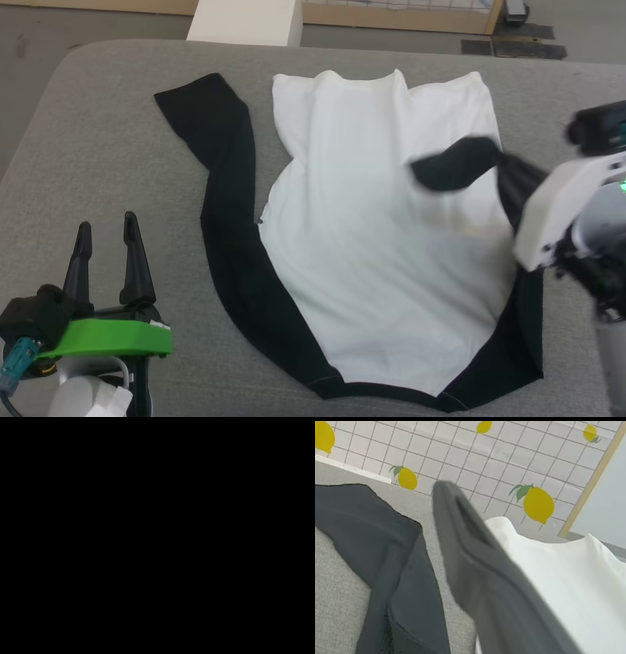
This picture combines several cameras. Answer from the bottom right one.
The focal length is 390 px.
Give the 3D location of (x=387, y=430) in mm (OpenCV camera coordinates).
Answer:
(-200, -272, 980)

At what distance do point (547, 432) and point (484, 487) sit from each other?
0.20 meters

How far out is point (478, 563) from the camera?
4.08 inches

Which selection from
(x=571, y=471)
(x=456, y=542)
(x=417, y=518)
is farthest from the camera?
(x=571, y=471)

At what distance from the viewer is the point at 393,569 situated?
0.36 metres

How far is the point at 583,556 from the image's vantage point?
1.713 ft

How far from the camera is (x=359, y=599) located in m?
0.32

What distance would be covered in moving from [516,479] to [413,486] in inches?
10.16

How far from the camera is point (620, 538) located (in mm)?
1413

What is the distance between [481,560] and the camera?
104 mm

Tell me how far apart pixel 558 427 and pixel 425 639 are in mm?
816

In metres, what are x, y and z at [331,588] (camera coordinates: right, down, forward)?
(-0.111, 0.044, 0.319)

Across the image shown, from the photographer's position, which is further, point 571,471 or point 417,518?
point 571,471

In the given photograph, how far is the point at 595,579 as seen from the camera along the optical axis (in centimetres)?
49.9

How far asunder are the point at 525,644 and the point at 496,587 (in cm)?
1.5

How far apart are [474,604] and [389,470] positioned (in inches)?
38.39

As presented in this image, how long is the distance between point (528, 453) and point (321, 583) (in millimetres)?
811

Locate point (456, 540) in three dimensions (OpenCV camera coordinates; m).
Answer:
(-0.004, 0.001, 0.111)

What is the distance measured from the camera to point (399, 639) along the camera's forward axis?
287 millimetres

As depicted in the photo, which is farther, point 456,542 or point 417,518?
point 417,518

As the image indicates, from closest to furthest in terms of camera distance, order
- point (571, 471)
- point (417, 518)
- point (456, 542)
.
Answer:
1. point (456, 542)
2. point (417, 518)
3. point (571, 471)

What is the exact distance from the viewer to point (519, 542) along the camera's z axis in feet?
1.67
